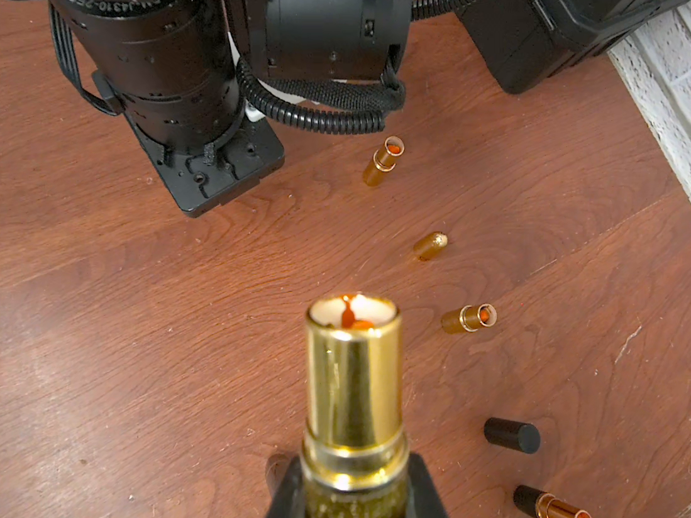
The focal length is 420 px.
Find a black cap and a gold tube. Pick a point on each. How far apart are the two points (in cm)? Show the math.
Black cap: at (506, 433), depth ≈ 33.0 cm
Gold tube: at (389, 153), depth ≈ 33.4 cm
Gap across the image ≈ 22.4 cm
Depth gap = 33.4 − 33.0 = 0.4 cm
Distance = √(gap across the image² + depth gap²) = √(22.4² + 0.4²) = 22.4 cm
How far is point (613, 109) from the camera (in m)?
0.50
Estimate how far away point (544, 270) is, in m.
0.41
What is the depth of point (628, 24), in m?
0.38
